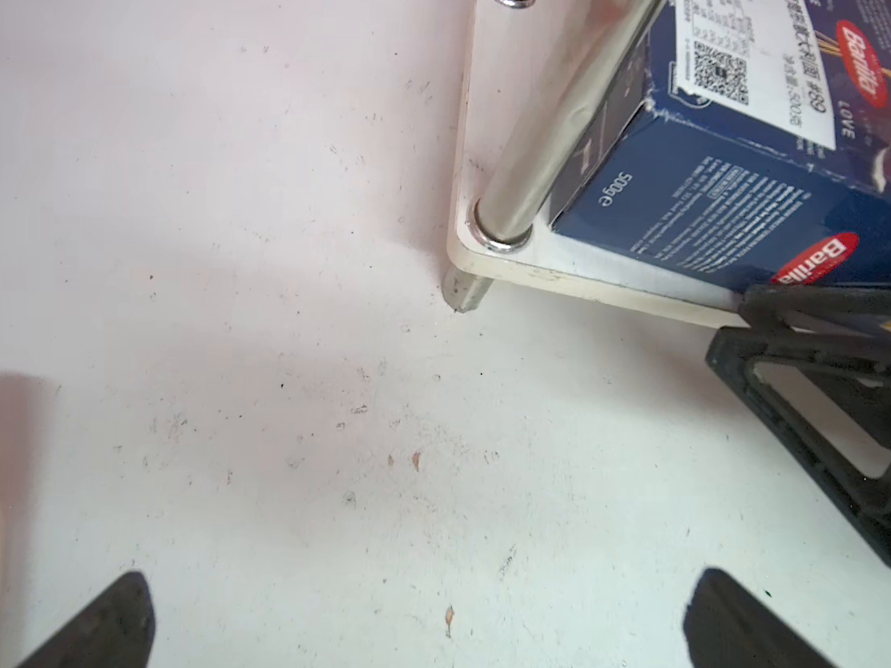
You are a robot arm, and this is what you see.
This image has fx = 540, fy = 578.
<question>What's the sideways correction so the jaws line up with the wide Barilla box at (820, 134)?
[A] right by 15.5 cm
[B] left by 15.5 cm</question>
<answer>A</answer>
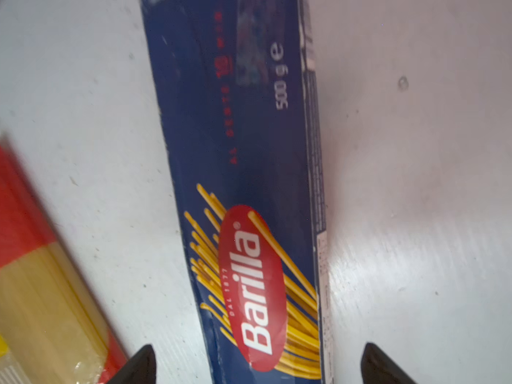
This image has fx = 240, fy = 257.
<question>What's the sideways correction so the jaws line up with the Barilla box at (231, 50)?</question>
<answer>Left by 1.2 cm.</answer>
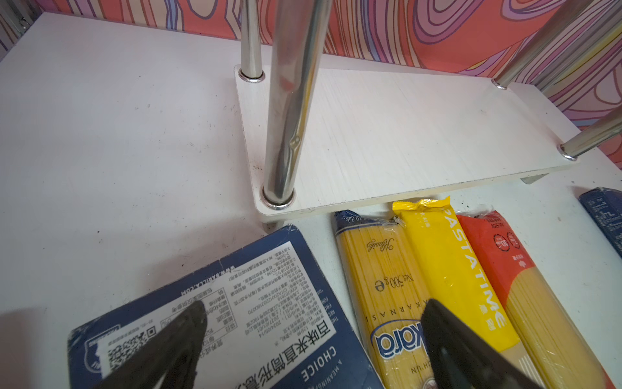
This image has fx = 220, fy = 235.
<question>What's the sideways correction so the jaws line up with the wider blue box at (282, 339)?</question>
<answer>Left by 1.9 cm.</answer>
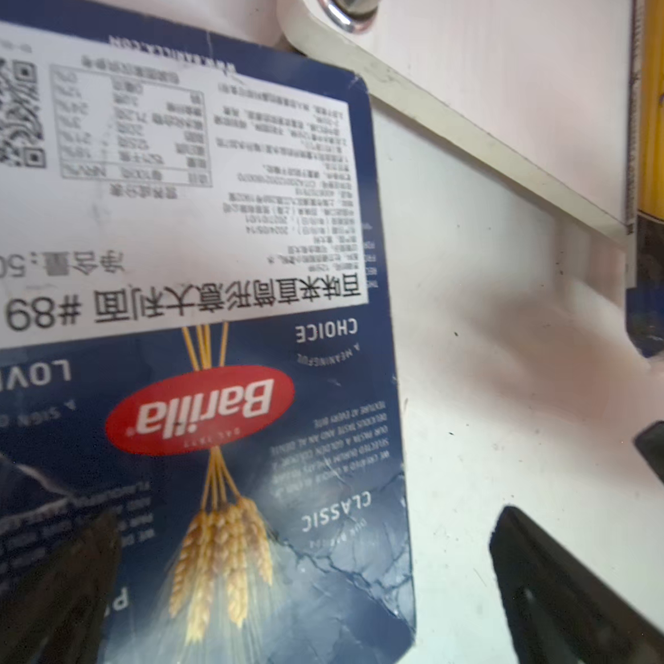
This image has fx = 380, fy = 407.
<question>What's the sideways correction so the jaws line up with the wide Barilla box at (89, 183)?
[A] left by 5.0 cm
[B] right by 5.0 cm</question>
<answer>A</answer>
